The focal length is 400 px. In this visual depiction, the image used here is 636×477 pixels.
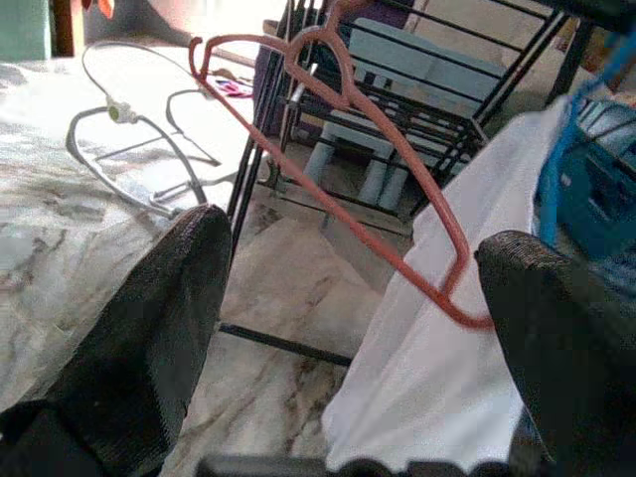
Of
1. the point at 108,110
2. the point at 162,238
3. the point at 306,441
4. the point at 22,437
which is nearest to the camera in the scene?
the point at 22,437

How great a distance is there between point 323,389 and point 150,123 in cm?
85.1

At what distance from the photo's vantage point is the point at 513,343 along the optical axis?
88 millimetres

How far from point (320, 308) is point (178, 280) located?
3.542 feet

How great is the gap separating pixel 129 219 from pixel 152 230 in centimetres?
7.9

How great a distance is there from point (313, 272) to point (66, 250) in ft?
2.190

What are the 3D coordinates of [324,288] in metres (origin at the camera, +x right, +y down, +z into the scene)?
(0.015, 0.161, 1.197)

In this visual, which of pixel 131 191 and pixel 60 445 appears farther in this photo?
pixel 131 191

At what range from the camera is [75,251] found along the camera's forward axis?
1.037m

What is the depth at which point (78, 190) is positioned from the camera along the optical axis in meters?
1.224

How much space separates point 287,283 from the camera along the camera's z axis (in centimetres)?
117.1

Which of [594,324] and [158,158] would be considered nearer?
[594,324]

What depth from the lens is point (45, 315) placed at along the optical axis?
881 millimetres

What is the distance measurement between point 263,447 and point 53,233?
2.553ft

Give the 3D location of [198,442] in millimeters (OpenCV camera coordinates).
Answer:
(-231, 398, 771)

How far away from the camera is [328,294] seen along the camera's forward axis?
118.2 centimetres

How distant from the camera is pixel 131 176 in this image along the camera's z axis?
135.2cm

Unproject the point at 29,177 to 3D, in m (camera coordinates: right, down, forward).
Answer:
(-0.868, -0.170, 1.207)

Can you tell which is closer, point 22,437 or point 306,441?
point 22,437

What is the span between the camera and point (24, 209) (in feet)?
3.614

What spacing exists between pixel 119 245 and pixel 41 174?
40.2 centimetres

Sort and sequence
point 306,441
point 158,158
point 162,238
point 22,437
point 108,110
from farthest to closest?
point 158,158, point 108,110, point 306,441, point 162,238, point 22,437

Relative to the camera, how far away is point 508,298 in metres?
0.088
